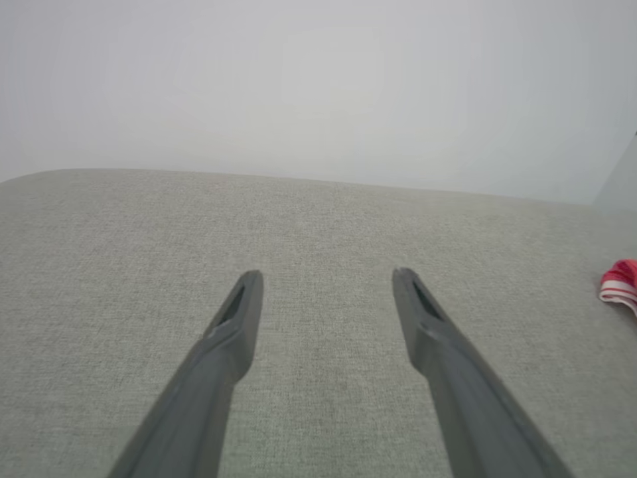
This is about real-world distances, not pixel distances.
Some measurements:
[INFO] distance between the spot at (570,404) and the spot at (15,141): 79cm
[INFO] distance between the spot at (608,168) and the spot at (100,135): 98cm
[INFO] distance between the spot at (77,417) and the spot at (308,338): 13cm
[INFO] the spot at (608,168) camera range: 65cm
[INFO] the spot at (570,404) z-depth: 19cm
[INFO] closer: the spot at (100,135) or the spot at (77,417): the spot at (77,417)
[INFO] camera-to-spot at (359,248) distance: 29cm
